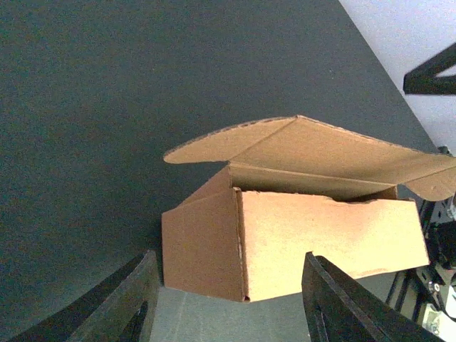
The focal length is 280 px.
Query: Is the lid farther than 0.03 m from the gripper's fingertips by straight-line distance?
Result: yes
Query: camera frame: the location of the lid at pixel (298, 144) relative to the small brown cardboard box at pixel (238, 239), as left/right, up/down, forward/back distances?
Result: right by 0.026 m, then up by 0.043 m, then back by 0.004 m
